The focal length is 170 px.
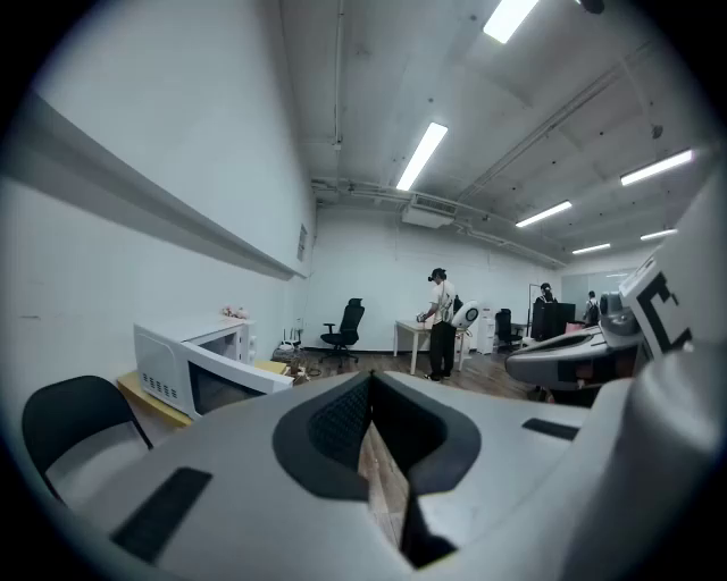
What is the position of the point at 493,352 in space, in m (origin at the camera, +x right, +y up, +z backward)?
(3.275, -1.662, -3.738)

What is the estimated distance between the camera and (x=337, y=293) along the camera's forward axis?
11.384 feet

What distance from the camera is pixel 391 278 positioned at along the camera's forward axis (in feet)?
12.030

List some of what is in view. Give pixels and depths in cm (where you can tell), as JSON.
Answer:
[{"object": "office chair", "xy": [344, 328], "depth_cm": 313.3}, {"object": "microwave", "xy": [182, 359]}, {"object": "person", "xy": [439, 326], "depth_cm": 242.2}]

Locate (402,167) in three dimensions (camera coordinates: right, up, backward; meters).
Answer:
(0.552, 1.945, -2.369)

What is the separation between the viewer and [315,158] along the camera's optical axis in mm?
2090

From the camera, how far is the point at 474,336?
3.898 metres

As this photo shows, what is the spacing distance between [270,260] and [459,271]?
400.4cm

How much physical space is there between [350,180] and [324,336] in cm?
274.0

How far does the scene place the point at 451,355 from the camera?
238.7cm

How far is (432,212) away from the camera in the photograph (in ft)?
10.180

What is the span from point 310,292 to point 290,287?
0.700 meters

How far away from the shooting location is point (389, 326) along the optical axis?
358.6 cm

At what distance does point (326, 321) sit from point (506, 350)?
479.1 centimetres

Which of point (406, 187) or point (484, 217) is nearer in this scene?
point (406, 187)

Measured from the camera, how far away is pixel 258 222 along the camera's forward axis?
4.054 ft

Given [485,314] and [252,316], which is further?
[485,314]

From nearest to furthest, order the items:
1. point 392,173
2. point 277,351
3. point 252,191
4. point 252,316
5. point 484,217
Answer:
1. point 252,191
2. point 252,316
3. point 277,351
4. point 392,173
5. point 484,217
